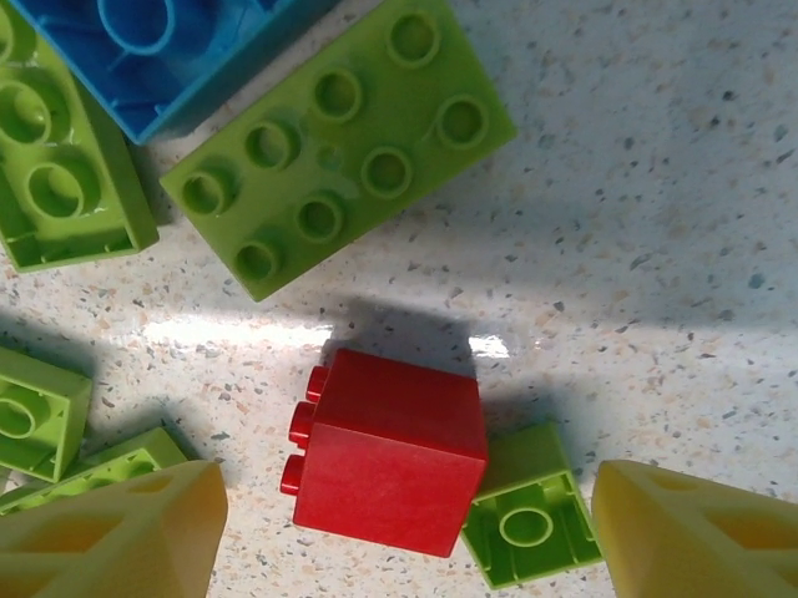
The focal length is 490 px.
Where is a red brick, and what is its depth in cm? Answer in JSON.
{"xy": [389, 451], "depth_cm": 10.5}
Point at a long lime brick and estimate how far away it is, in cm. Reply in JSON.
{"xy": [338, 150], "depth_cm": 9.2}
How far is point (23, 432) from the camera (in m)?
0.133
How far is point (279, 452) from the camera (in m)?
0.145
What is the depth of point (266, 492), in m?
0.152
